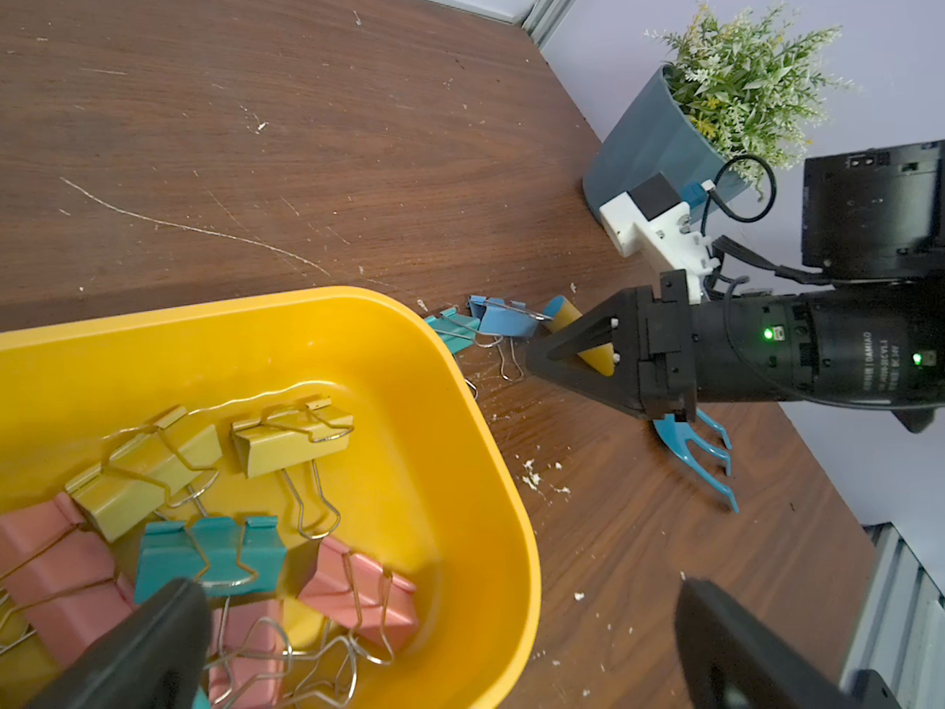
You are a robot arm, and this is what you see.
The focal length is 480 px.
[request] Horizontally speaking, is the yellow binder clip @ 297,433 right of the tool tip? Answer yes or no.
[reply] no
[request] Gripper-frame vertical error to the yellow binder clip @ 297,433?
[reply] 6.2 cm down
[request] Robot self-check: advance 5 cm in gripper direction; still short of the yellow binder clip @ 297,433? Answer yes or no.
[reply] yes
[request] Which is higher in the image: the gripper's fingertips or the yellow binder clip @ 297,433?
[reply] the yellow binder clip @ 297,433
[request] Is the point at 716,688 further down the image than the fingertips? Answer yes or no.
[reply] yes
